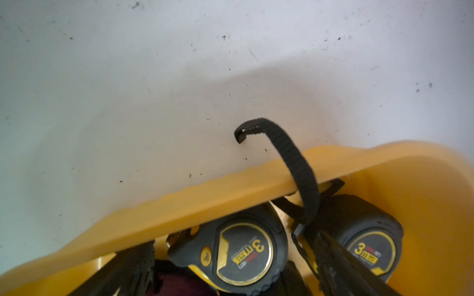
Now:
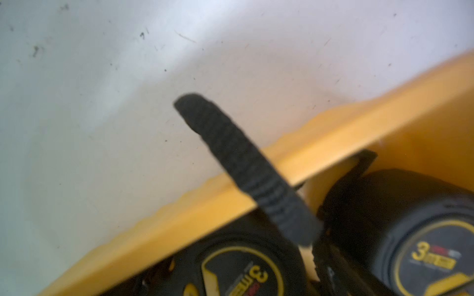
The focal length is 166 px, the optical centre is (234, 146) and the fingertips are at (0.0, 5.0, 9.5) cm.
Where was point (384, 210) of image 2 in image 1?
[343, 218]
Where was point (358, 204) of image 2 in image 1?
[327, 212]
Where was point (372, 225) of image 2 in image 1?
[335, 227]
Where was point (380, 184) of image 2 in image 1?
[343, 202]
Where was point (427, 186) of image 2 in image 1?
[370, 208]
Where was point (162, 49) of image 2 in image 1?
[233, 54]
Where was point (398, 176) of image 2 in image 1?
[355, 201]
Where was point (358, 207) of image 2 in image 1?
[327, 214]
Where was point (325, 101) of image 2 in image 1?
[324, 140]
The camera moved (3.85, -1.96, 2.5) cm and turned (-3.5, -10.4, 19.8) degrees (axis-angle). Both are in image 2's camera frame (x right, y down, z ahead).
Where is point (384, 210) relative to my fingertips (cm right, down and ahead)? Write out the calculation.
Same point in image 1: (343, 218)
Lens distortion: small
With the camera's turn undone = (343, 218) rotated by (3.5, 10.4, -19.8) degrees = (410, 165)
Shift in y = 165 - 210 = -45 px
Pixels from centre = 165 - 146 = 19 px
Depth = (focal length × move down - pixels from centre × move ahead) / shift = (166 × (-1.96) - 19 × 2.5) / (-45) = (-325.36 - 47.5) / (-45) = -372.86 / (-45) = 8.3 cm
Right of the camera ≈ 7.5 cm
Down from the camera ≈ 3.0 cm
From the fingertips = (right, down, depth) - fingertips = (7.5, 3.0, 8.3) - (0.0, 5.0, 9.5) = (7.5, -2.0, -1.2) cm
Would closing now pinch that exact spot? no
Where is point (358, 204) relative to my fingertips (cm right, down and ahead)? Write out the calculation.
Same point in image 1: (327, 212)
Lens distortion: small
With the camera's turn undone = (327, 212) rotated by (3.5, 10.4, -19.8) degrees = (387, 164)
Shift in y = 164 - 204 = -40 px
Pixels from centre = 164 - 146 = 18 px
Depth = (focal length × move down - pixels from centre × move ahead) / shift = (166 × (-1.96) - 18 × 2.5) / (-40) = (-325.36 - 45) / (-40) = -370.36 / (-40) = 9.3 cm
Right of the camera ≈ 6.9 cm
Down from the camera ≈ 3.0 cm
From the fingertips = (right, down, depth) - fingertips = (6.9, 3.0, 9.3) - (0.0, 5.0, 9.5) = (6.9, -2.0, -0.2) cm
Would closing now pinch that exact spot? no
